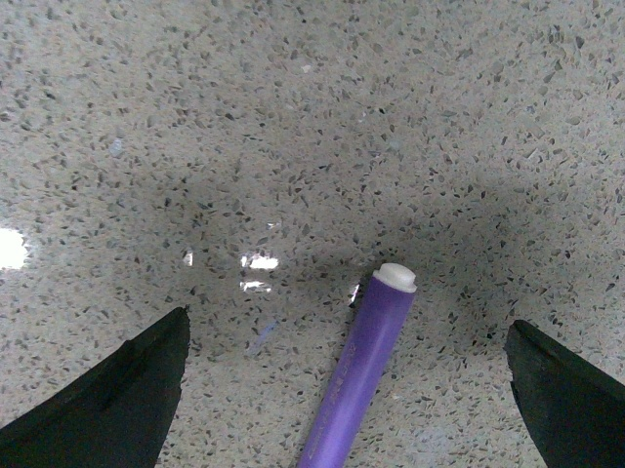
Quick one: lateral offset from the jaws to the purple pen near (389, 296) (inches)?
0.6 in right or so.
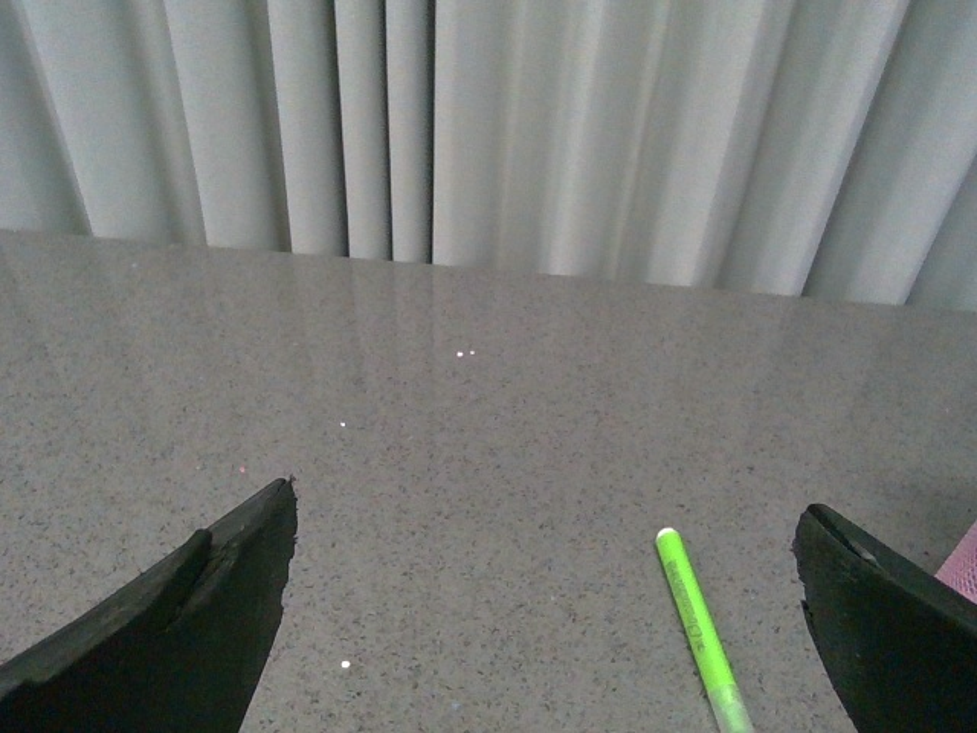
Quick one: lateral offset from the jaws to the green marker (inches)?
4.0 in right or so.
